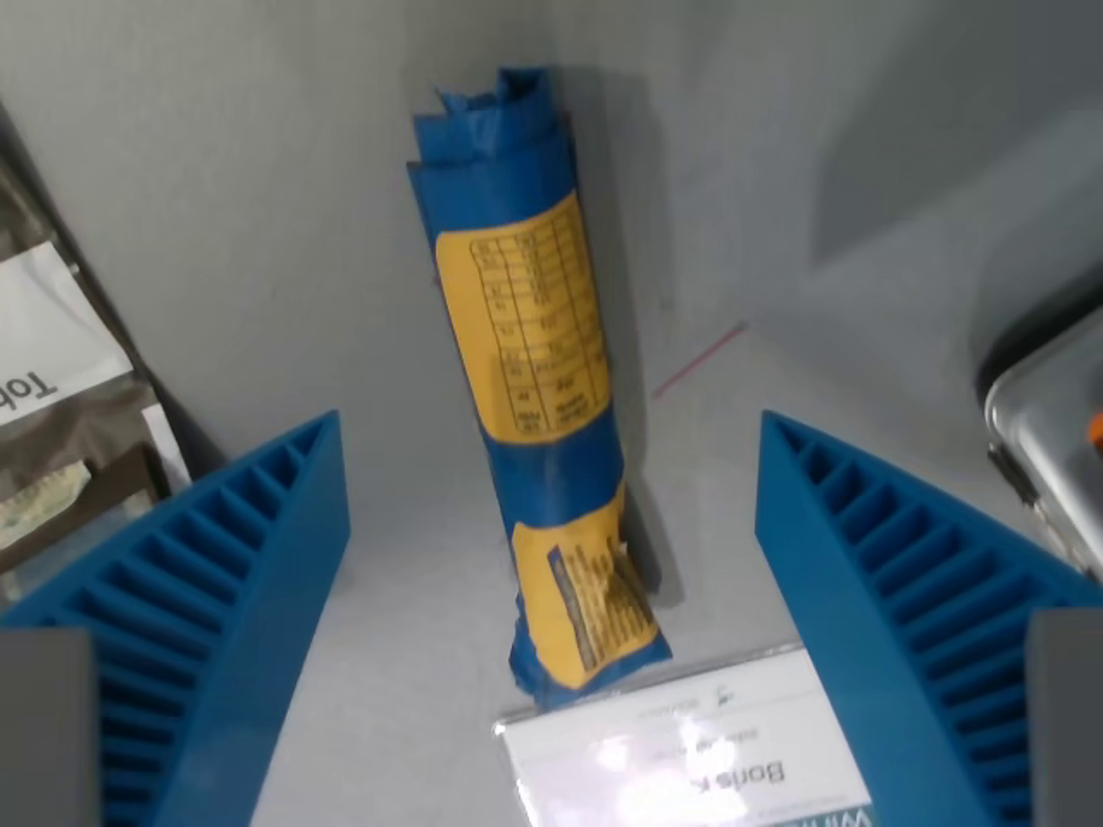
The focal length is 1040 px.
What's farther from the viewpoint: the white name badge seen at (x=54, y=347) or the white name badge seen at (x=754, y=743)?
The white name badge seen at (x=754, y=743).

